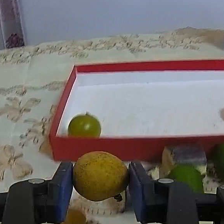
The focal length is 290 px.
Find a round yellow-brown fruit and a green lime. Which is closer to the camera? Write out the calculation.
Round yellow-brown fruit: at (101, 176), depth ≈ 13.0 cm
Green lime: at (84, 126), depth ≈ 29.8 cm
Comparison: 13.0 < 29.8
Closer to the camera: round yellow-brown fruit
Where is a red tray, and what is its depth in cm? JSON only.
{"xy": [154, 148], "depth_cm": 26.9}
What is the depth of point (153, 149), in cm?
27.0
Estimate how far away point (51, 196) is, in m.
0.100
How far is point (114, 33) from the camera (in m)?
1.277
